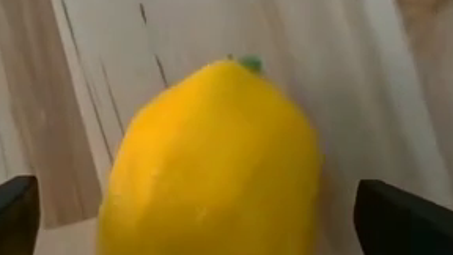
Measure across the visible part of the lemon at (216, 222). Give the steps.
True size ≈ 4.5 cm
Edge pixels: (99, 208), (317, 234)
Size in the image = √((317 - 99)² + (234 - 208)²) = 220 px
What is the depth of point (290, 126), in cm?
10.5
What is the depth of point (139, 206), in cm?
9.6
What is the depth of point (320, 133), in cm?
13.3
